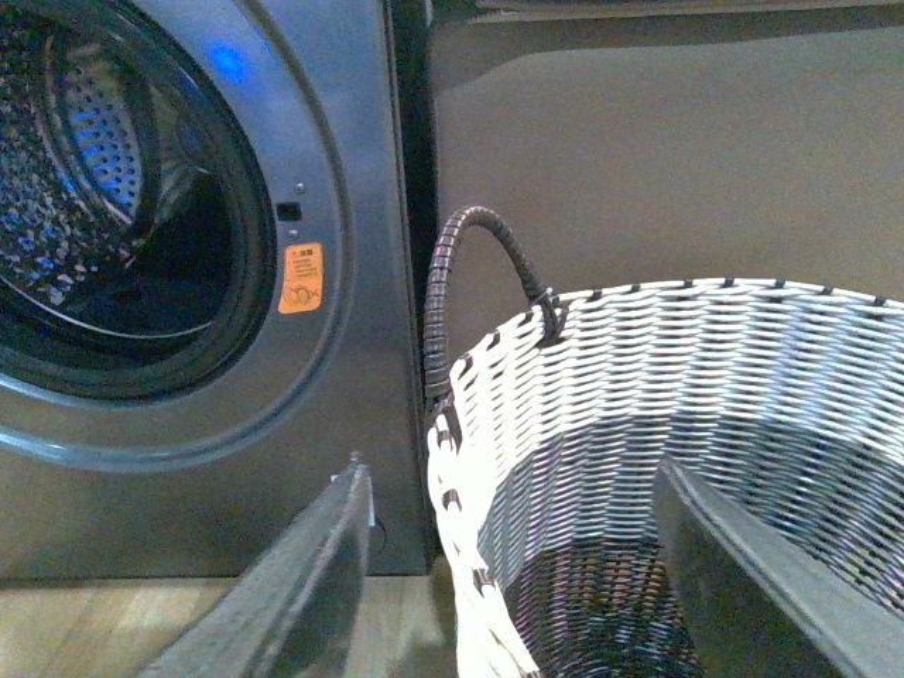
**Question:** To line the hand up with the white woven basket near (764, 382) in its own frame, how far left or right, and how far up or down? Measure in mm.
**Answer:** It's 242 mm to the right and 180 mm down.

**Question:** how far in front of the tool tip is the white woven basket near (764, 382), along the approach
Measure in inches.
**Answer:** Approximately 11.8 in.

